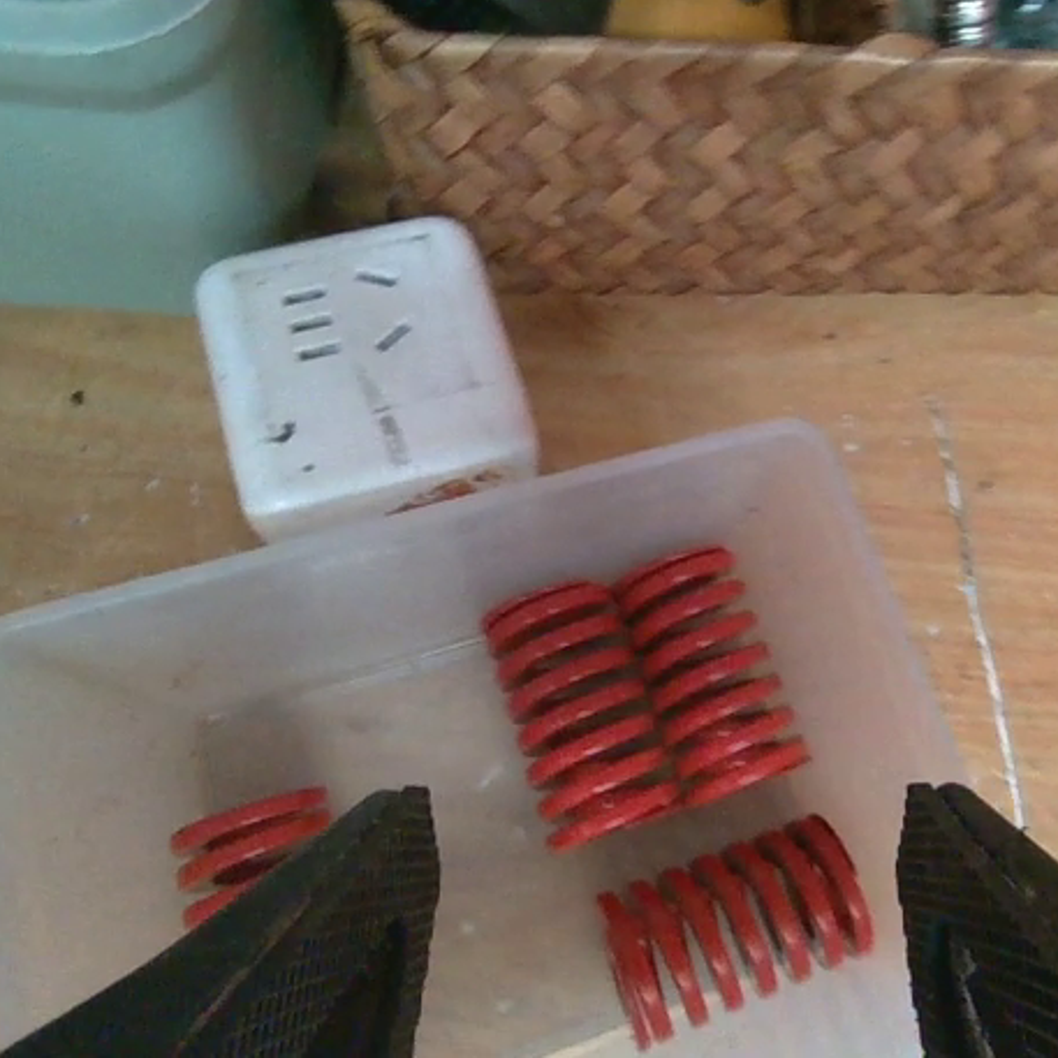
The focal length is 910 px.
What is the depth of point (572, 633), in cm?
18.6
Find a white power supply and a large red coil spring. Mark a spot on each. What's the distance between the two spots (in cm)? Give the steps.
White power supply: at (357, 350), depth ~ 17.3 cm
Large red coil spring: at (559, 640), depth ~ 18.5 cm
Offset in the image plane ~ 6.8 cm
Depth offset = 18.5 - 17.3 = 1.2 cm
Straight-line distance = sqrt(offset in the image plane**2 + depth offset**2) = sqrt(6.8**2 + 1.2**2) = 6.9 cm
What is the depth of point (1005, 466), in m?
0.251
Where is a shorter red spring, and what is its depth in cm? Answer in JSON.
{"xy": [239, 843], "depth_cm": 16.5}
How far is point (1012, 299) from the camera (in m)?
0.270
